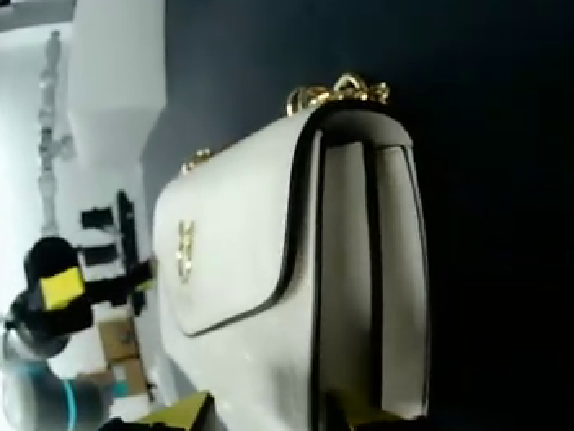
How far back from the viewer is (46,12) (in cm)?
220.4

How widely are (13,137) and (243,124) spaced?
2.94m

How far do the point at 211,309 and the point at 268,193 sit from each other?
6.5 cm

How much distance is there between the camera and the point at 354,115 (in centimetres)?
10.7

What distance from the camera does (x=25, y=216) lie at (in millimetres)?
2137

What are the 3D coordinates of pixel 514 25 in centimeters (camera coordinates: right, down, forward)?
(6.8, -5.9, 7.6)

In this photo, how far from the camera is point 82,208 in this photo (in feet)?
7.42

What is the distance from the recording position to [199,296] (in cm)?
15.4

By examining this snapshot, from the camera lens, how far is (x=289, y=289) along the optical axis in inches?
3.93

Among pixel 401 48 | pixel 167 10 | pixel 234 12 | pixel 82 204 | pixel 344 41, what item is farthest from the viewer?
pixel 82 204

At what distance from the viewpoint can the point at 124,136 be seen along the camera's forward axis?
1.825ft

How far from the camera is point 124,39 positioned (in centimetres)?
42.9

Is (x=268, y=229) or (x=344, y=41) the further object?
(x=344, y=41)

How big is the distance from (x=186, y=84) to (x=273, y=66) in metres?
0.20

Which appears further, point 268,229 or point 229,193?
point 229,193

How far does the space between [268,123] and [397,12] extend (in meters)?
0.11

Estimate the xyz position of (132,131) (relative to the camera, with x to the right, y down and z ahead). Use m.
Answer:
(-0.261, -0.152, 0.546)

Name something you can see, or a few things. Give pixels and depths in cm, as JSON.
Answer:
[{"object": "bag", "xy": [251, 283], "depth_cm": 11.2}]
